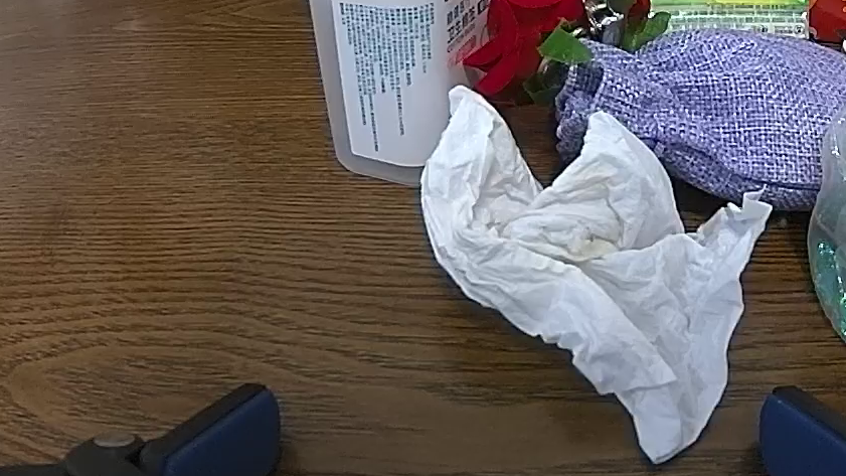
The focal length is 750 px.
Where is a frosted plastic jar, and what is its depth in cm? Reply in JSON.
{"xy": [407, 12], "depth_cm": 18.6}
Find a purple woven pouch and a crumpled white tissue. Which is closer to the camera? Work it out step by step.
Purple woven pouch: pixel (714, 113), depth ≈ 19.2 cm
Crumpled white tissue: pixel (588, 254), depth ≈ 16.6 cm
Compare the depths: 16.6 < 19.2
Closer to the camera: crumpled white tissue
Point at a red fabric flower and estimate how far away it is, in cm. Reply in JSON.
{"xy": [558, 17], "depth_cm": 19.2}
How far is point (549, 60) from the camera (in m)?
0.20
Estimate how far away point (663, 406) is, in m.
0.15
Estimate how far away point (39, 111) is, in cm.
26.4
